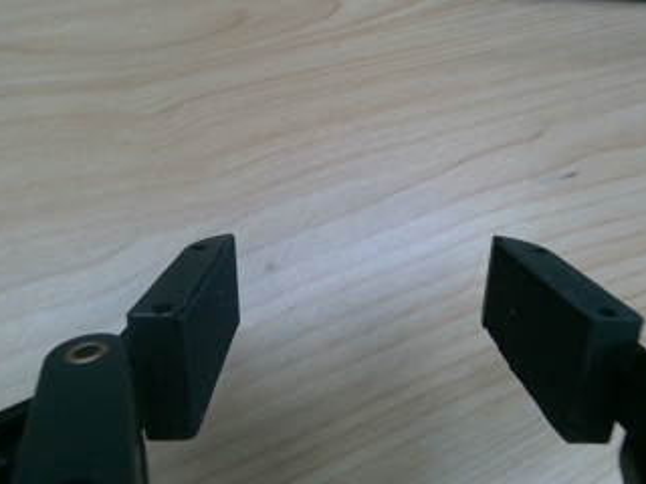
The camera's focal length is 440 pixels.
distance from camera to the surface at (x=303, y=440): 114mm
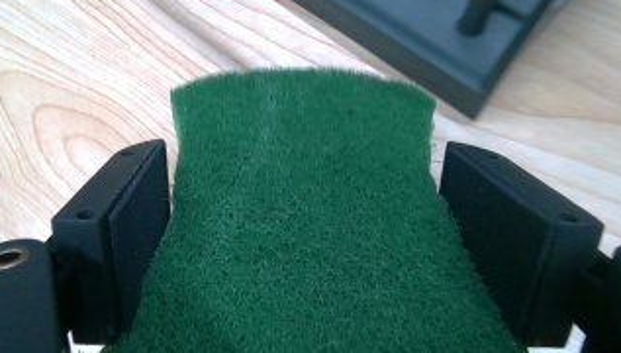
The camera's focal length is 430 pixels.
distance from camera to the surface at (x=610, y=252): 134mm
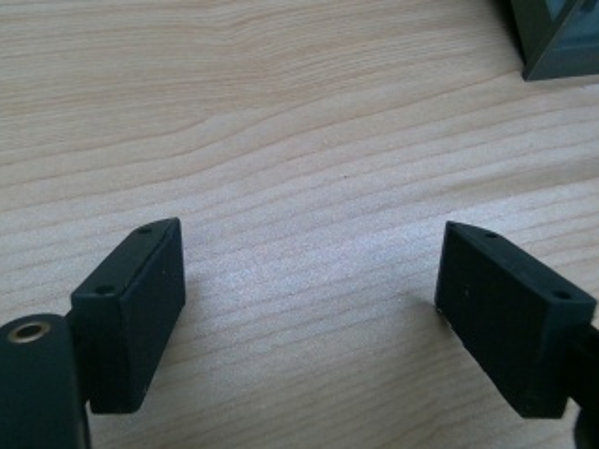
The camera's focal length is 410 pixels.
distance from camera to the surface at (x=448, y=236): 87mm
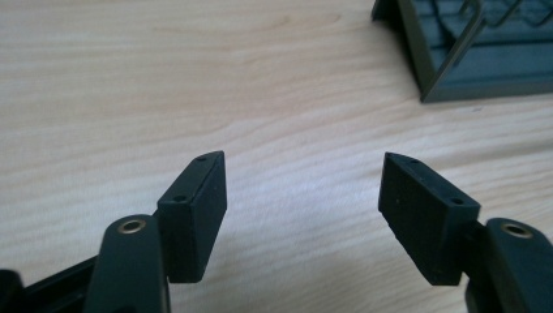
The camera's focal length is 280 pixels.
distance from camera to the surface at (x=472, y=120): 177mm
